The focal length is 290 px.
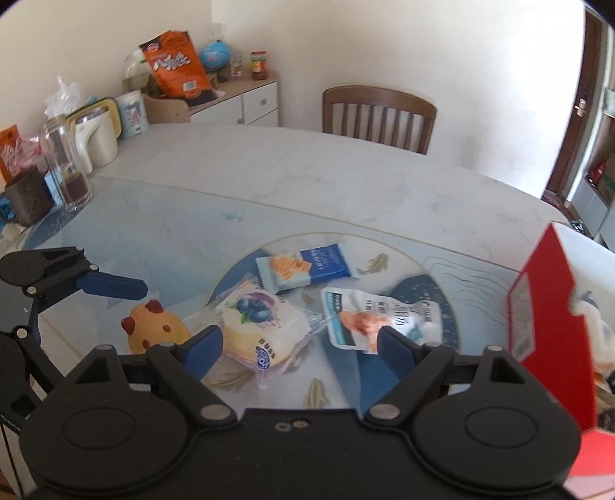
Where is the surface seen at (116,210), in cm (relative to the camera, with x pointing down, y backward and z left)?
(-8.4, -39.1, 30.3)

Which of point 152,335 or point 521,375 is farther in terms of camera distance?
point 152,335

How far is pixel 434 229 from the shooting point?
0.357 m

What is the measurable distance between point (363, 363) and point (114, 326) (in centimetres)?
24.6

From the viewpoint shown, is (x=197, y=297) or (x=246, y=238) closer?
(x=197, y=297)

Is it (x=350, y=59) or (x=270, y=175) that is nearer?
(x=270, y=175)

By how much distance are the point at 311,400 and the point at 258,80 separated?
1267mm

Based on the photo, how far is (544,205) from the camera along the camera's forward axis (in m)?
0.436

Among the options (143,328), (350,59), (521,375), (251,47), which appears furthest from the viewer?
(251,47)

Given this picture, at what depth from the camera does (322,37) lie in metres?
0.910

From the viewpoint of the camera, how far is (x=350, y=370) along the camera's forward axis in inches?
8.73

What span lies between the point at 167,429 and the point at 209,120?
0.917 m

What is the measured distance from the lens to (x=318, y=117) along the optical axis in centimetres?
117.9

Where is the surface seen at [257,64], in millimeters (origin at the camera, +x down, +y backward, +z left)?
(-855, -1010, 192)

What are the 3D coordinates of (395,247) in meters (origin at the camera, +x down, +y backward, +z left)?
(-0.017, -0.331, -0.112)

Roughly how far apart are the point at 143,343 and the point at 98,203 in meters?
0.396

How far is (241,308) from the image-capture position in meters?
0.217

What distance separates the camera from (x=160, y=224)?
36.0 centimetres

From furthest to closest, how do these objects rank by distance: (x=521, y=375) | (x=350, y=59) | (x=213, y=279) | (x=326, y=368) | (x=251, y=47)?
(x=251, y=47) > (x=350, y=59) > (x=213, y=279) > (x=326, y=368) > (x=521, y=375)

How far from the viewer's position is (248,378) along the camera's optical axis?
21.6 centimetres

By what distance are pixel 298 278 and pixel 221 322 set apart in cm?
9.3

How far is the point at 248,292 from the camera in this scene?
0.753ft

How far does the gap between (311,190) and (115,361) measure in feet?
1.237
